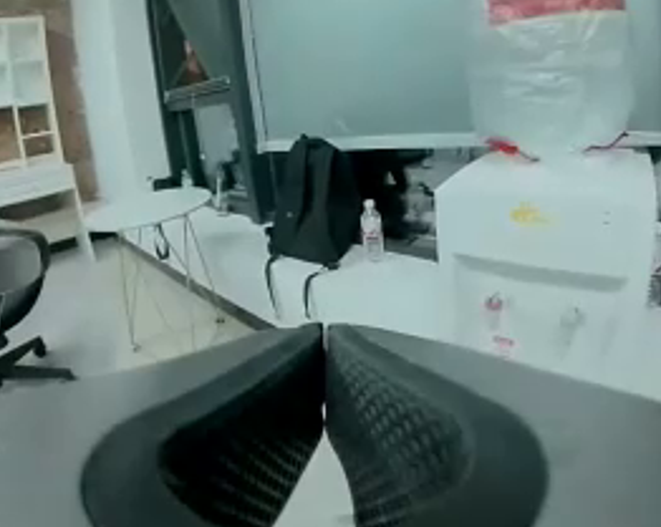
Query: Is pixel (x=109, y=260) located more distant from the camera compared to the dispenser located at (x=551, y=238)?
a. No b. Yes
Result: b
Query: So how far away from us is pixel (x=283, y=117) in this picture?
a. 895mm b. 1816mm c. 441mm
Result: b
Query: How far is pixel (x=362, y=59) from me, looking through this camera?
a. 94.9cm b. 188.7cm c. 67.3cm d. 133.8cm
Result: d
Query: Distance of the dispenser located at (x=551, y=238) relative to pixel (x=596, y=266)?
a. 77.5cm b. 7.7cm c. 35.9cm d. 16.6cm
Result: b
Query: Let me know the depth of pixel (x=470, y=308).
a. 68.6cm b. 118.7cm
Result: a
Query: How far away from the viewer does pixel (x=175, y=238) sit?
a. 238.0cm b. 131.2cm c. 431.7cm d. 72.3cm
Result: a
